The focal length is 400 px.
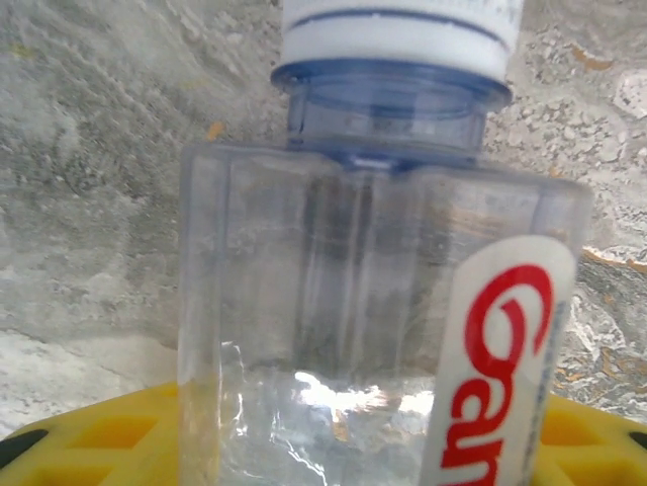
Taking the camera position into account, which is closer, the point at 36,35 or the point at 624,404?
the point at 36,35

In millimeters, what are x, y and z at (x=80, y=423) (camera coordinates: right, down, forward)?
(-41, 30, 65)

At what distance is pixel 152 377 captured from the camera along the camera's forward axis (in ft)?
0.32

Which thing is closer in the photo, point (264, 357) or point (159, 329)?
point (264, 357)

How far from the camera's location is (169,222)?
8.9 centimetres

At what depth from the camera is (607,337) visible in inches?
3.95

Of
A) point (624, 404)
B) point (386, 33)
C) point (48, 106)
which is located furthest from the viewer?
point (624, 404)

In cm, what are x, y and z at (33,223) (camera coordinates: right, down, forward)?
(-6.5, -0.5, 8.7)

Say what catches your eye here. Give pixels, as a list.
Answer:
- clear bottle [334,304]

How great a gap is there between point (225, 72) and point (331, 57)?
2.8cm

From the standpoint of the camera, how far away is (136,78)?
0.268 feet

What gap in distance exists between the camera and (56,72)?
0.08 m

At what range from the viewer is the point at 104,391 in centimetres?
9.7

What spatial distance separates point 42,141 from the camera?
0.274ft

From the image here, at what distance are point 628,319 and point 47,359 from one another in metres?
0.14

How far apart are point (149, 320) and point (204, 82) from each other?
0.182ft

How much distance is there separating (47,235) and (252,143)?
0.05 m

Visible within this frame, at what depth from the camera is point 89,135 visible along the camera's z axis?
3.29 inches
